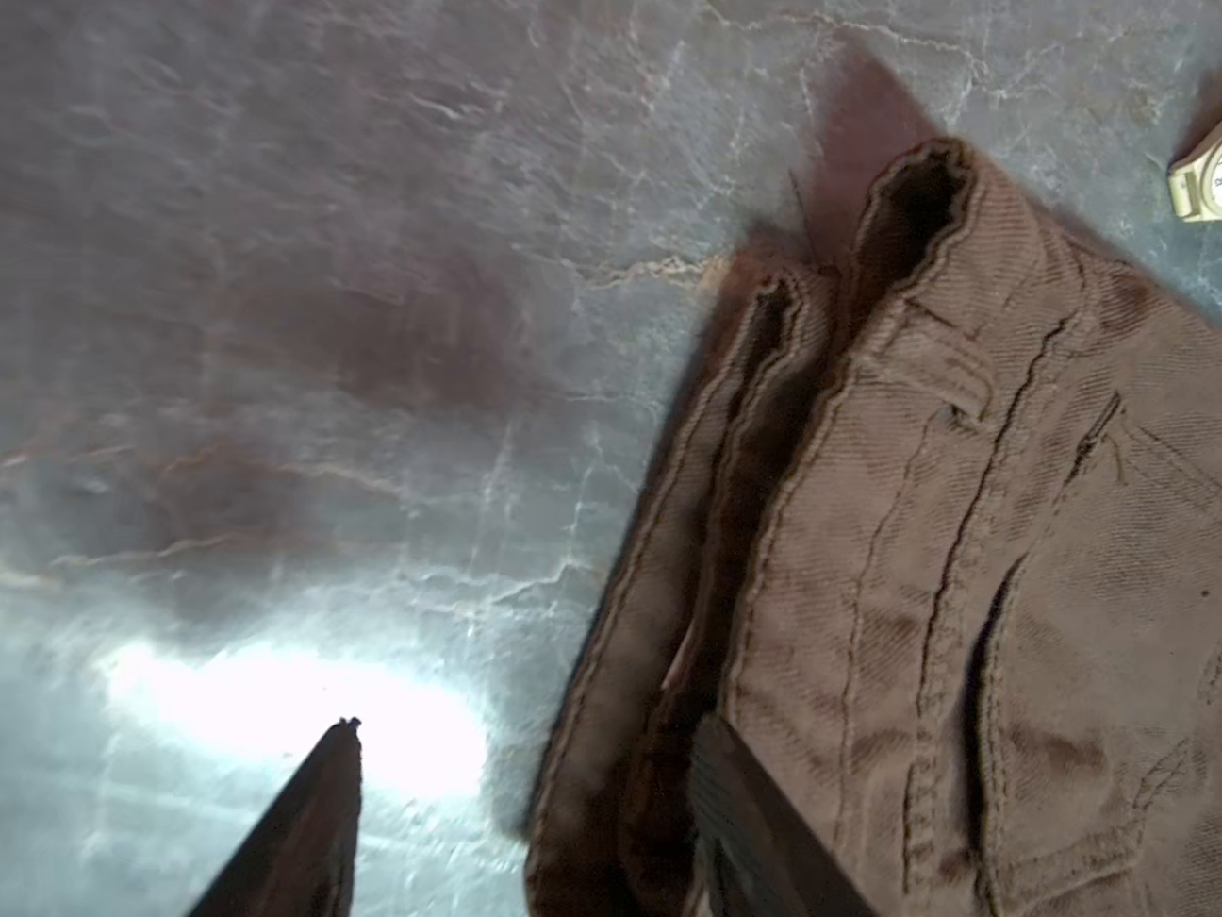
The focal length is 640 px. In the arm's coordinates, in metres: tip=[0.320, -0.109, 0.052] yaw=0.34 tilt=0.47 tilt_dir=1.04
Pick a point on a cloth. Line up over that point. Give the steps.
Cloth: at (1034, 571)
Spot straight below the gripper: (446, 615)
Offset right in the picture ≈ 0.153 m
Offset up in the picture ≈ -0.006 m, ignoring height (the point only appears above the landing spot because of the viewpoint)
Picture right, in the arm's axes = (cos(yaw), sin(yaw)) = (cos(0.34), sin(0.34)) = (0.943, 0.333)
Picture up, in the arm's axes = (-sin(yaw), cos(yaw)) = (-0.333, 0.943)
Move = offset right × picture right + offset up × picture up = 0.153 × (0.943, 0.333) + (-0.006) × (-0.333, 0.943) = (0.146, 0.045) m
Target = tip + move = (0.320, -0.109) + (0.146, 0.045) = (0.466, -0.064) m
Length of the move = √(0.146² + 0.045²) = 0.153 m
Lined up already (within 0.02 m)? 0.153 ≥ 0.02, so no
